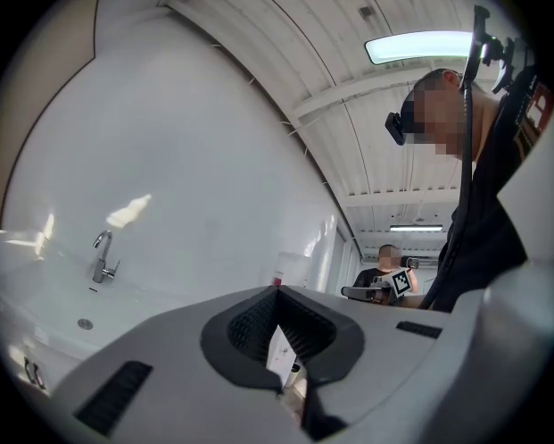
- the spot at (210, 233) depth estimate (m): 0.81
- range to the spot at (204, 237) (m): 0.78
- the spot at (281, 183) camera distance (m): 1.35
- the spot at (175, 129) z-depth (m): 0.60
